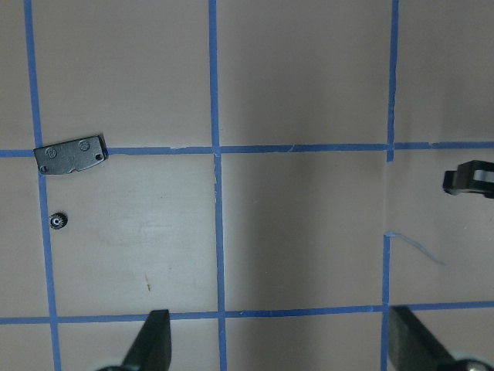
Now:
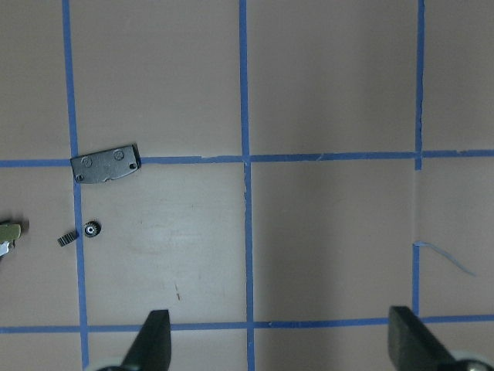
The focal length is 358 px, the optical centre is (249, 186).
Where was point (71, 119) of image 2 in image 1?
[34, 107]
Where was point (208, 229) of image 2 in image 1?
[177, 220]
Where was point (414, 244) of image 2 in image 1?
[384, 235]
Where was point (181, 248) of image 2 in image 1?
[151, 240]
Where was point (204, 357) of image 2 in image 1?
[175, 347]
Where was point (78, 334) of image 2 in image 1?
[48, 325]
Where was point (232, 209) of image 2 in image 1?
[202, 201]
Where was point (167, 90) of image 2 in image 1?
[133, 77]
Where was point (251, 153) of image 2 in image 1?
[221, 144]
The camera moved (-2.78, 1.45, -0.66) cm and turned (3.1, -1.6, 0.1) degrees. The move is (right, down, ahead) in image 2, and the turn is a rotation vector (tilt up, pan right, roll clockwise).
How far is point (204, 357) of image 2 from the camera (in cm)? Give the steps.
Same point in image 1: (175, 347)
Lens distortion: small
Without the rotation = (175, 347) rotated by (-3.1, 1.6, -0.1) degrees = (184, 370)
Parallax in x = 184 - 204 = -20 px
Pixels from centre = 184 - 249 = -65 px
Depth = (focal length · move right - pixels from centre · move ahead) / parallax = (358 · (-2.78) - (-65) · (-0.66)) / (-20) = (-995.24 - 42.9) / (-20) = -1038.14 / (-20) = 51.9 cm
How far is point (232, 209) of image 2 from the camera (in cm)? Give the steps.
Same point in image 1: (202, 201)
Lens distortion: small
Without the rotation = (202, 201) rotated by (-3.1, 1.6, -0.1) degrees = (212, 220)
Parallax in x = 212 - 232 = -20 px
Pixels from centre = 212 - 249 = -37 px
Depth = (focal length · move right - pixels from centre · move ahead) / parallax = (358 · (-2.78) - (-37) · (-0.66)) / (-20) = (-995.24 - 24.42) / (-20) = -1019.66 / (-20) = 51.0 cm
